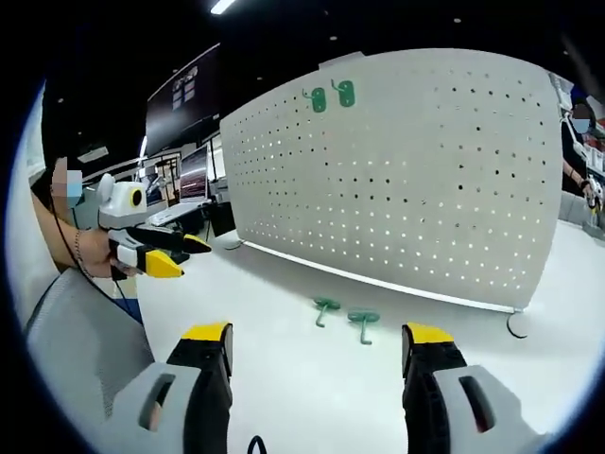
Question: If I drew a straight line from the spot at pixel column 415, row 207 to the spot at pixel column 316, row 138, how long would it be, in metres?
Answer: I'd say 0.191 metres.

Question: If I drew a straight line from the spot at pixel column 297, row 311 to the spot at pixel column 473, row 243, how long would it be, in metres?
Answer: I'd say 0.279 metres.

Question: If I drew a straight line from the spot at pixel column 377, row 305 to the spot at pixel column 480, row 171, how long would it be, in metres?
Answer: I'd say 0.244 metres.

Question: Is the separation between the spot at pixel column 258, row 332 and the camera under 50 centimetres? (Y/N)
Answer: Y.

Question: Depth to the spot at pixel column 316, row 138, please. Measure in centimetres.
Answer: It's roughly 30.7 centimetres from the lens.

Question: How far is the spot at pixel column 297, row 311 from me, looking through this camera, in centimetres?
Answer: Close to 29.4 centimetres.

